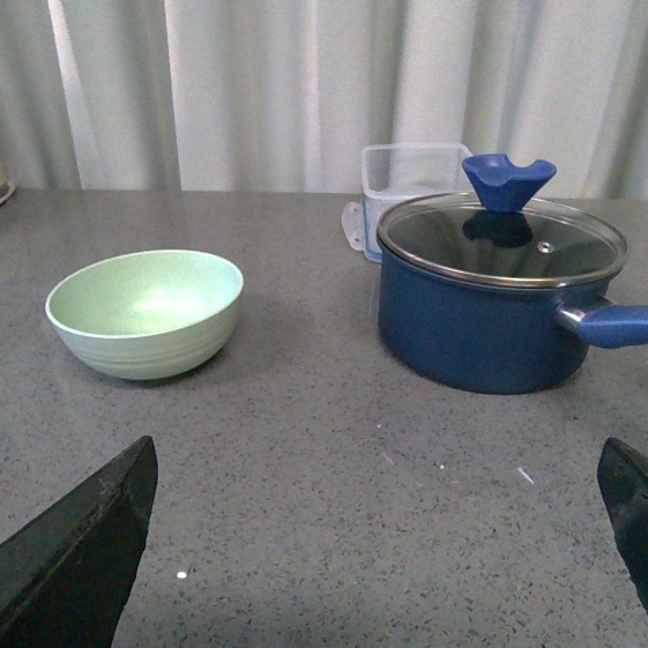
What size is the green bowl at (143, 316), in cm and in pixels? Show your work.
Actual size ~ 12.2 cm
Edge pixels: (46, 314), (238, 314)
Apparent size = 238 - 46 = 192 px
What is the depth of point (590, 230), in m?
0.37
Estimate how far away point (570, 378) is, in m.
0.38
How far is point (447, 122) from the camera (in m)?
0.70
